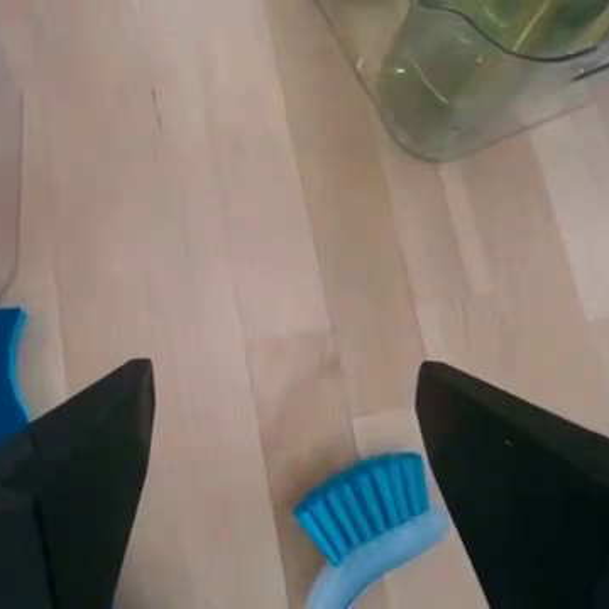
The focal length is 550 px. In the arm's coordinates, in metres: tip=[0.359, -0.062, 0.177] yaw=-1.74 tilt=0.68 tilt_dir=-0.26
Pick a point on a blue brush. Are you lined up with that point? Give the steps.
Blue brush: at (366, 511)
Going straight down, the gripper lands at: (225, 447)
Error right in the picture ≈ 0.063 m
Error up in the picture ≈ -0.029 m
Picture right, in the arm's axes = (cos(yaw), sin(yaw)) = (cos(-1.74), sin(-1.74)) = (-0.168, -0.986)
Picture up, in the arm's axes = (-sin(yaw), cos(yaw)) = (0.986, -0.168)
Move = error right · picture right + error up · picture up = 0.063 · (-0.168, -0.986) + (-0.029) · (0.986, -0.168) = (-0.039, -0.057) m
Target = tip + move = (0.359, -0.062) + (-0.039, -0.057) = (0.320, -0.119) m
Length of the move = √((-0.039)² + (-0.057)²) = 0.069 m
Lined up (within 0.02 m)? 0.069 ≥ 0.02, so no
